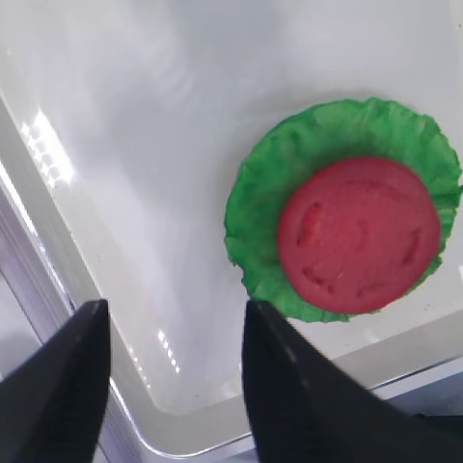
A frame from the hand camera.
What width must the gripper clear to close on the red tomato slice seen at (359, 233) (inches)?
3.0 inches

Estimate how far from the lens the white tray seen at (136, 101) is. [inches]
9.3 inches

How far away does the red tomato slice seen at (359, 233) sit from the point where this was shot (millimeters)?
232 millimeters

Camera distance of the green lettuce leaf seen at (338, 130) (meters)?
0.228 meters

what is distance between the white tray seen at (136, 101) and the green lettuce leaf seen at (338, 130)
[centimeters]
9.9 centimeters

